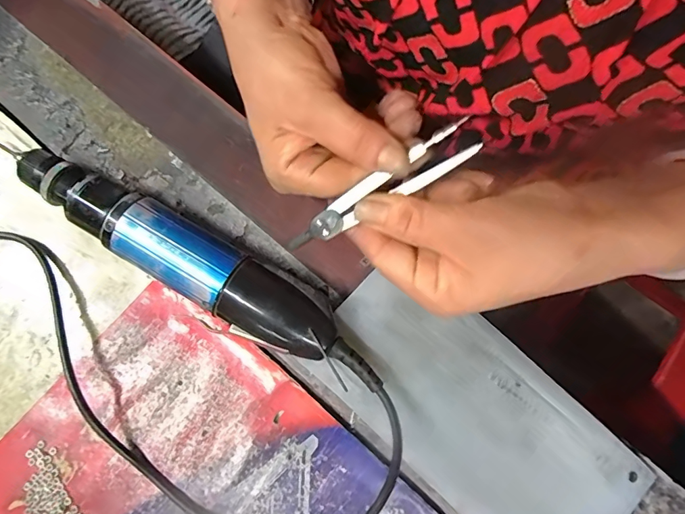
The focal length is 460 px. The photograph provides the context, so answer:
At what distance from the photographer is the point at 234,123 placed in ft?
0.981

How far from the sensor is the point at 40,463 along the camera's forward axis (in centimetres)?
25.8

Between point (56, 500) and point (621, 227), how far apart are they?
332mm

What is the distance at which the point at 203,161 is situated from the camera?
0.969 feet

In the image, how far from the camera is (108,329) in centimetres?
27.3

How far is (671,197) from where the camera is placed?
0.739 feet

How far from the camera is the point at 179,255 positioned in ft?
0.809

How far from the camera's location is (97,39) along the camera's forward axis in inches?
11.98

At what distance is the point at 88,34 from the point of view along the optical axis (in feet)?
1.001

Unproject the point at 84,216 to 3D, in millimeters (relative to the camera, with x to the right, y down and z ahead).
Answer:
(-147, -23, 252)

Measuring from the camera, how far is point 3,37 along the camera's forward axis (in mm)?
299

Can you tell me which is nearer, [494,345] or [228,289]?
[228,289]

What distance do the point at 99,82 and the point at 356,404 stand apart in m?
0.270

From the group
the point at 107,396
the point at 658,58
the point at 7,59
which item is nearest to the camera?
the point at 658,58

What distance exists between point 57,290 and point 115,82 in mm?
143

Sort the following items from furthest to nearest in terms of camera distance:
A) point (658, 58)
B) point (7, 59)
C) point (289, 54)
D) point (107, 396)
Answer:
1. point (7, 59)
2. point (107, 396)
3. point (289, 54)
4. point (658, 58)

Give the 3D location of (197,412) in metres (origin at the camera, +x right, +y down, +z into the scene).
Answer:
(-0.088, 0.093, 0.269)

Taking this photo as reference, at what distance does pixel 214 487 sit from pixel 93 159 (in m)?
0.220

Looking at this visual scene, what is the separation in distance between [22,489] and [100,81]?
25.9cm

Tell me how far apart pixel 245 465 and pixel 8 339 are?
0.540 ft

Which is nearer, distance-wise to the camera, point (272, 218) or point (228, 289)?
point (228, 289)

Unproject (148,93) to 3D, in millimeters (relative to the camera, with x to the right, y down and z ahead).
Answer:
(-132, -111, 303)

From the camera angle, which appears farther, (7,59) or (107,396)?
(7,59)
